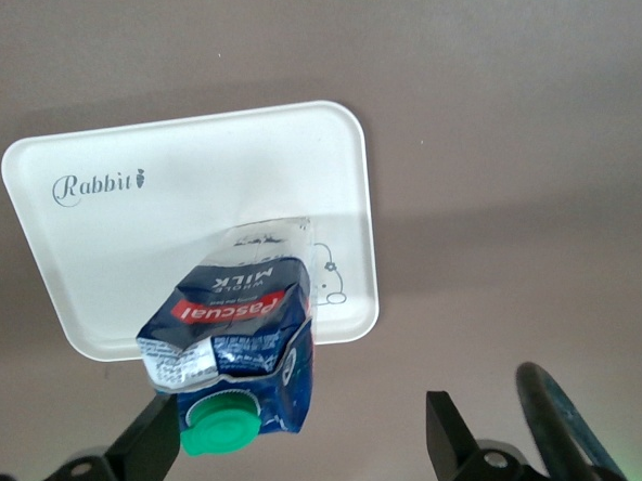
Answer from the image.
camera to the spot at pixel column 608, row 403 longer than camera to the spot at pixel column 34, row 140? Answer: Yes
distance camera the spot at pixel column 63, row 332
Report lengths in cm. A rough figure will do. Answer: Roughly 42 centimeters
what is distance between the spot at pixel column 107, row 20 and the spot at pixel column 63, row 332
Report lengths in cm. A rough figure will do. Answer: Roughly 29 centimeters
depth from camera for the spot at pixel column 361, row 472
Report lengths in cm. A rough figure will do. Answer: Roughly 47 centimeters
